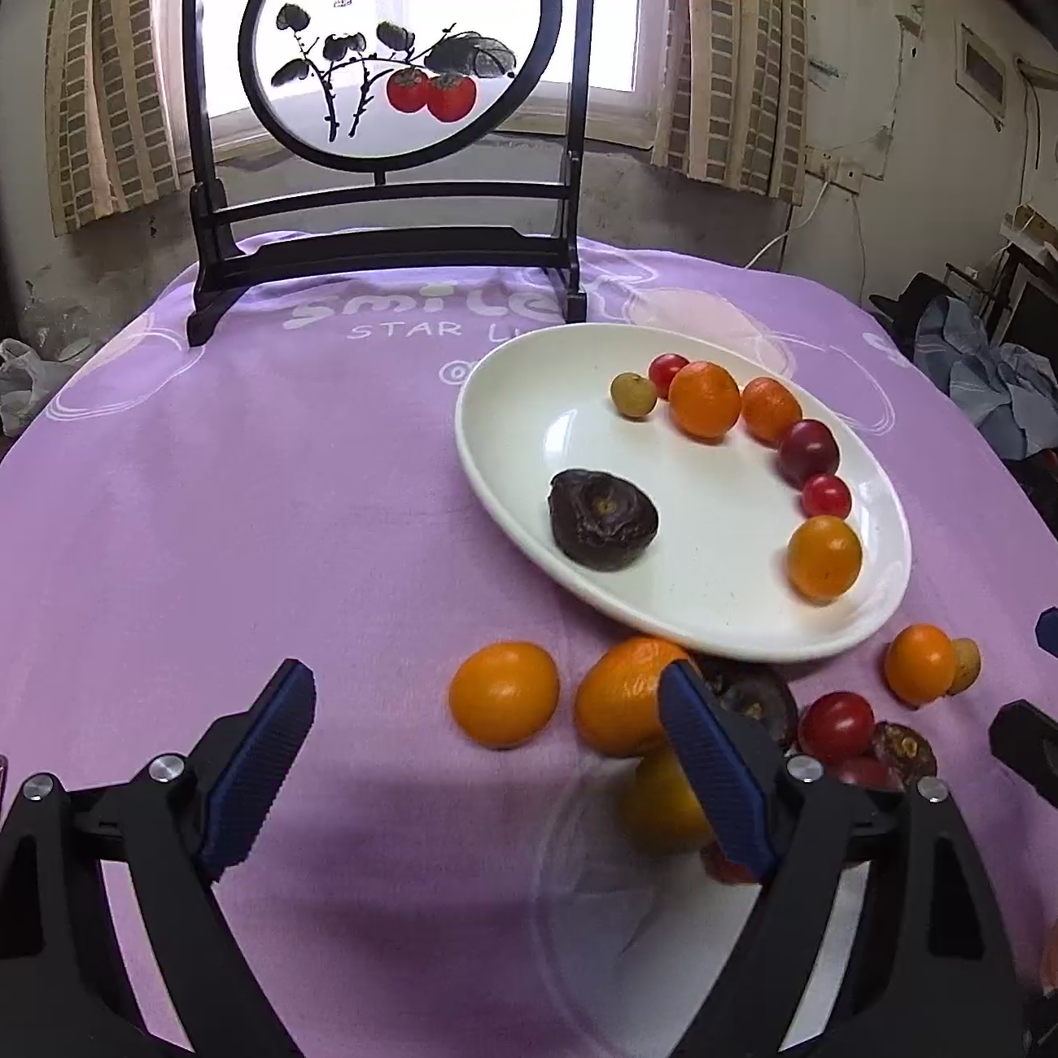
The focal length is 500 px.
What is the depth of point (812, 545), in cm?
18.8
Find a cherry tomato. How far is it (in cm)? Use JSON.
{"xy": [838, 725], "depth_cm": 14.1}
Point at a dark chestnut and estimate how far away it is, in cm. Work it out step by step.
Location: (603, 519)
Edge pixels: (550, 514), (657, 528)
Span in pixels = √((657 − 550)² + (528 − 514)²) = 108 px
Actual span ≈ 4.5 cm
Depth = focal length × actual span ÷ span in pixels = 500 × 4.5 ÷ 108 = 20.8 cm
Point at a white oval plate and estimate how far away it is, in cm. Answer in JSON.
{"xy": [535, 413], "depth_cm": 27.6}
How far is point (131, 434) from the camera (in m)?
0.273
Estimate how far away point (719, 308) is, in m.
0.406
